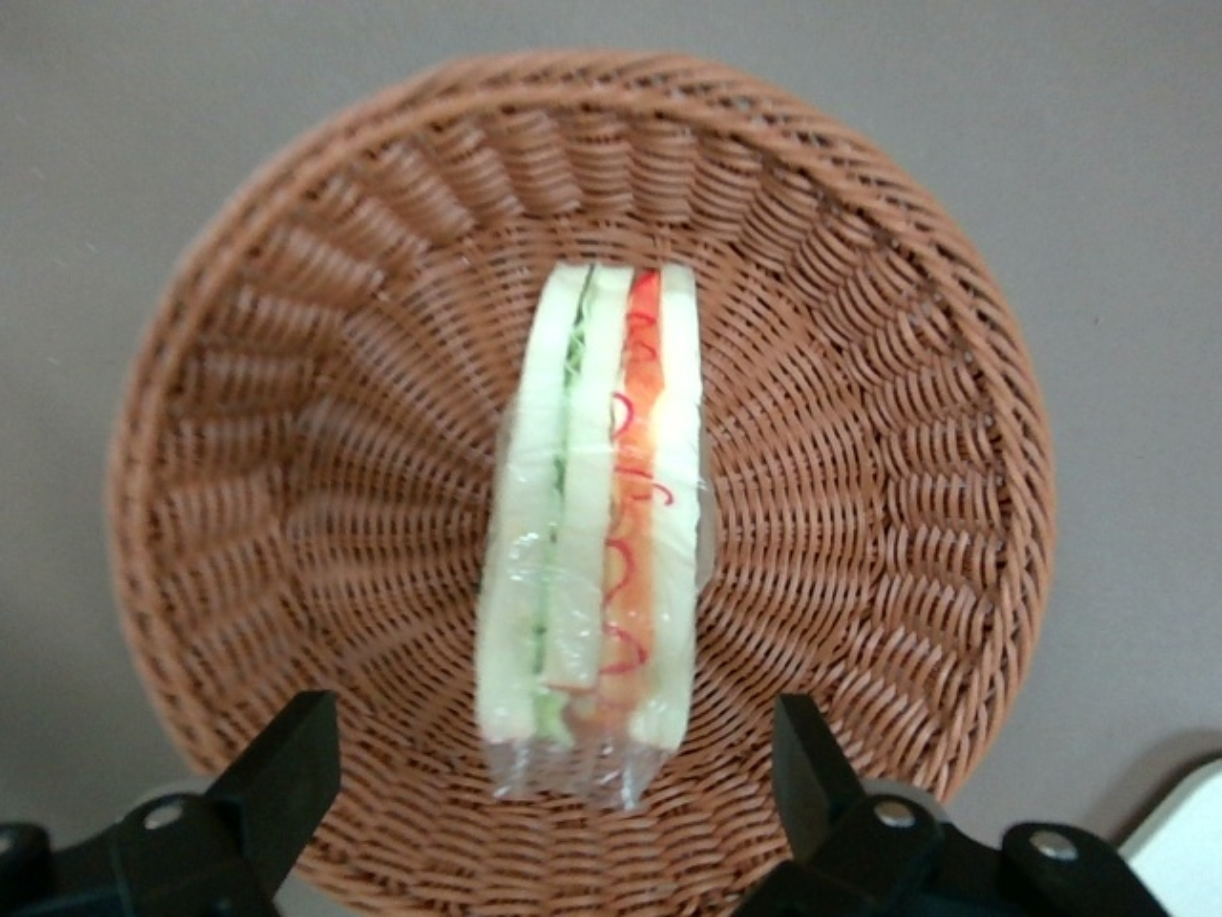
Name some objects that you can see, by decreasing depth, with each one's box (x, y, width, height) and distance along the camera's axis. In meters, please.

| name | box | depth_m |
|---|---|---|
| brown wicker basket | [111, 52, 943, 863] | 0.262 |
| wrapped sandwich | [477, 266, 226, 542] | 0.169 |

